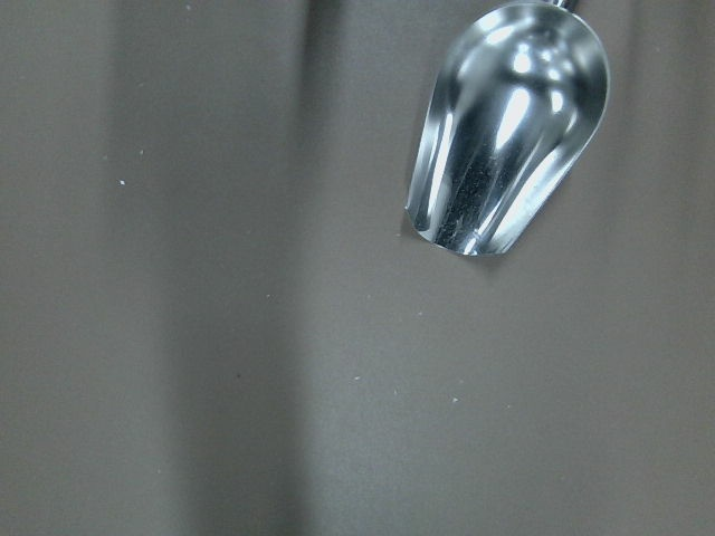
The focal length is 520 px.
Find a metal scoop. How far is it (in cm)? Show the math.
Pixel: (507, 123)
Edge pixels: (435, 83), (569, 169)
Size in the image = √((569 − 435)² + (169 − 83)²) = 159 px
True size ≈ 9.8 cm
Depth = focal length × true size ÷ size in the image = 520 × 9.8 ÷ 159 = 32.1 cm
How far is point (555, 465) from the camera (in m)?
0.353
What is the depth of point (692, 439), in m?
0.352
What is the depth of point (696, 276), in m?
0.343
